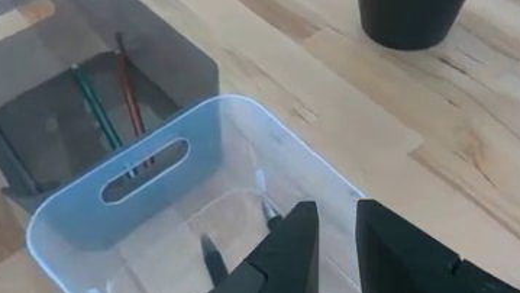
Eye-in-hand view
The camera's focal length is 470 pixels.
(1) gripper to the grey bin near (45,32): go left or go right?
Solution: The answer is left.
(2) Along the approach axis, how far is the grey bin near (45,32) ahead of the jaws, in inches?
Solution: 11.8 inches forward.
